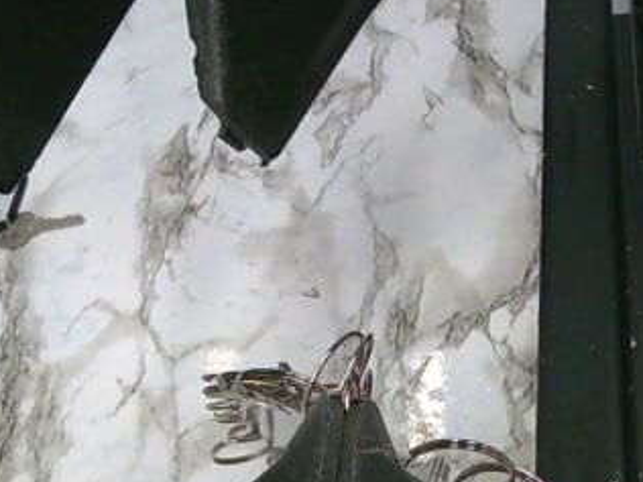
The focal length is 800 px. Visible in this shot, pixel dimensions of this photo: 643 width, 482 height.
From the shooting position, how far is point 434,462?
0.32 metres

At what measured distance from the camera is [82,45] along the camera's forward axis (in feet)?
0.64

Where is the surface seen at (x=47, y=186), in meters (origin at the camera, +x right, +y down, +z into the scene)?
(-0.160, -0.031, 0.487)

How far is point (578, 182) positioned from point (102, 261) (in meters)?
0.25

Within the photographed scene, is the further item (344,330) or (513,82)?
(513,82)

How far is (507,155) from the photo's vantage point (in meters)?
0.41

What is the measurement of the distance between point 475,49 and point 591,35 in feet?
0.21

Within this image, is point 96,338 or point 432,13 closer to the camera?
point 96,338

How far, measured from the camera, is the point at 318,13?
4.77 inches

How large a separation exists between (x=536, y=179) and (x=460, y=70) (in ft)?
0.30

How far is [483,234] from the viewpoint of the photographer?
383 mm

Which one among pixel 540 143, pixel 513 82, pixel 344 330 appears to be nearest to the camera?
pixel 344 330

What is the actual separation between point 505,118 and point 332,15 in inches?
12.39

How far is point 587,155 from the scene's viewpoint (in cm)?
39.6

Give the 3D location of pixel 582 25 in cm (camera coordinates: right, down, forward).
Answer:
(14.7, -12.1, 44.9)

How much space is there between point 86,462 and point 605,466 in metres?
0.23

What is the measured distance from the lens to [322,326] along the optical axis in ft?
1.24

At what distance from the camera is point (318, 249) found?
1.327ft

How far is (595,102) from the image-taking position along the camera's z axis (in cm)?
41.4

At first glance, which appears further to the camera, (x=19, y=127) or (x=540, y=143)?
(x=540, y=143)

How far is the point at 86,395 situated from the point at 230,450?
0.279 feet

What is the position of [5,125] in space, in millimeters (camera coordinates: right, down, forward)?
(-68, -25, 181)

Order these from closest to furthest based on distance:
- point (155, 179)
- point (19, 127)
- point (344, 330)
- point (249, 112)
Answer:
point (249, 112)
point (19, 127)
point (344, 330)
point (155, 179)
